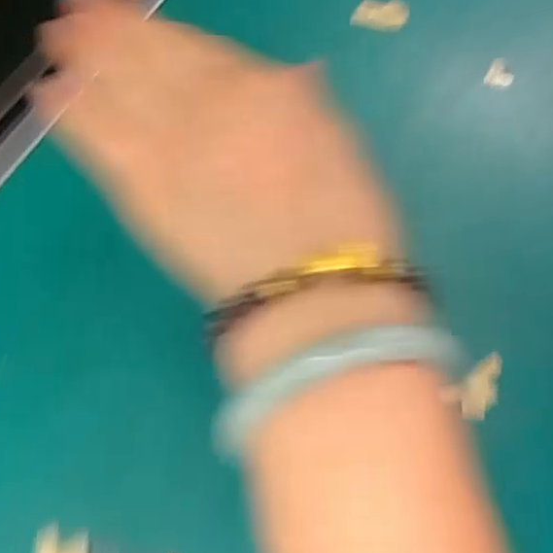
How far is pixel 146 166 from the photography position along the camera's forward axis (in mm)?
218

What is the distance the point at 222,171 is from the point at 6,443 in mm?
150

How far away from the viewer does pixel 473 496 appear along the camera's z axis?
18.5 cm

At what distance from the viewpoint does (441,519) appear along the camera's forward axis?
7.20 inches

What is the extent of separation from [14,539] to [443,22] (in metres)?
0.373

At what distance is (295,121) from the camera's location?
0.208 m

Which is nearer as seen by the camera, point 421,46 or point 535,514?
point 535,514

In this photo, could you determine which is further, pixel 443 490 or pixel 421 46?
pixel 421 46

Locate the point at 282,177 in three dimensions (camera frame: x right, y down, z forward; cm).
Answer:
(0.2, -3.0, 19.7)

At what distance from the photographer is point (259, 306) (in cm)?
18.2

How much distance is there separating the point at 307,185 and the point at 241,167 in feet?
0.072

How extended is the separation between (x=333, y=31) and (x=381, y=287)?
0.961 feet

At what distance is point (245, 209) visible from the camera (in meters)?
0.197

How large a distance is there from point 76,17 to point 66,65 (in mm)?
24

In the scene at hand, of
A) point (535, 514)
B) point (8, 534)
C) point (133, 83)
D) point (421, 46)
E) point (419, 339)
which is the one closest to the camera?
point (419, 339)

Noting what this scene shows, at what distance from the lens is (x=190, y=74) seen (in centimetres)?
23.1

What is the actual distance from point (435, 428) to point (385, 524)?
3.0cm

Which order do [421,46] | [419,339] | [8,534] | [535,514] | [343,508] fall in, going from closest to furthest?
[419,339]
[343,508]
[8,534]
[535,514]
[421,46]

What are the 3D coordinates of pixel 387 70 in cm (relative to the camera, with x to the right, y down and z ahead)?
(7.2, -13.5, 43.1)

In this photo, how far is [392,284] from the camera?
179 mm

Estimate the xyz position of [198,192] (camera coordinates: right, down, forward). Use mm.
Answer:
(-24, -26, 206)

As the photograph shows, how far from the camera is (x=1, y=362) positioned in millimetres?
282

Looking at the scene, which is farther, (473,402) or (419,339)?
(473,402)
